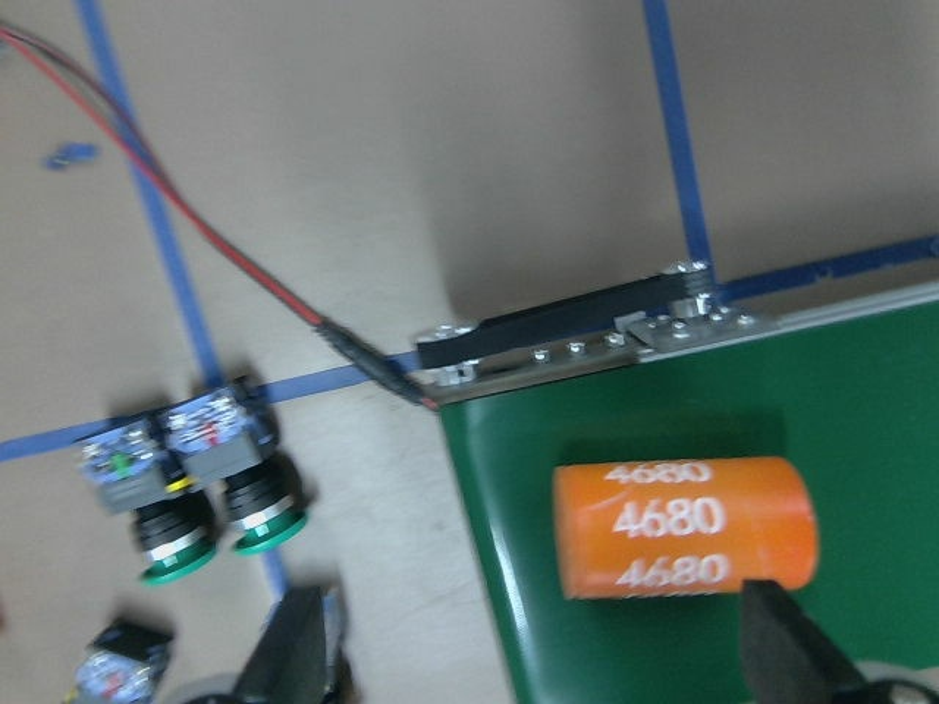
Query: How far left/right must the TCP travel to sit in line with the green tray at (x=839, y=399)?
A: 12.4 centimetres right
B: 12.4 centimetres left
Result: A
Query: If you want to line up with the orange cylinder, is it a left or a right move?
A: left
B: right
Result: B
Query: Does pointing the jaws straight at the green tray require an upward or a downward shift in the gripper camera image?
A: up
B: down
Result: A
Query: In gripper-forward terms, how far away is the green tray from the tips?
A: 9.9 centimetres
B: 4.8 centimetres
Result: A
